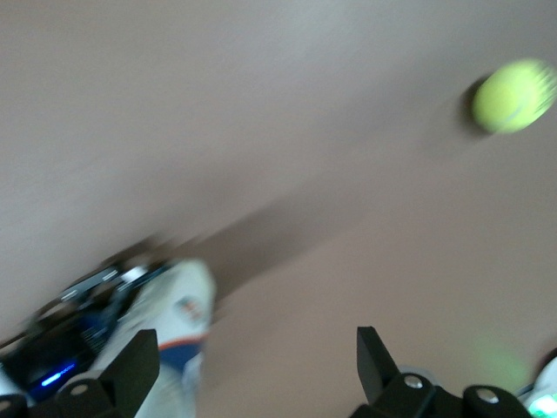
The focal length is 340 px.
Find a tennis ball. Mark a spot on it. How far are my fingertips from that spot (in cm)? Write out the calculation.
Where the fingertips would meet: pixel (258, 333), depth ≈ 16.4 cm
Tennis ball: pixel (519, 91), depth ≈ 34.1 cm
Forward = object depth − fingertip depth = 34.1 − 16.4 = 17.7 cm
Right of the fingertips ≈ 25.5 cm
Down from the fingertips ≈ -18.1 cm
Total distance = √(forward² + right² + down²) = √(17.7² + 25.5² + (-18.1)²) = 35.9 cm
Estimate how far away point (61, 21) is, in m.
0.318
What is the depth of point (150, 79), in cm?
34.2
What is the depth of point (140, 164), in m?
0.365
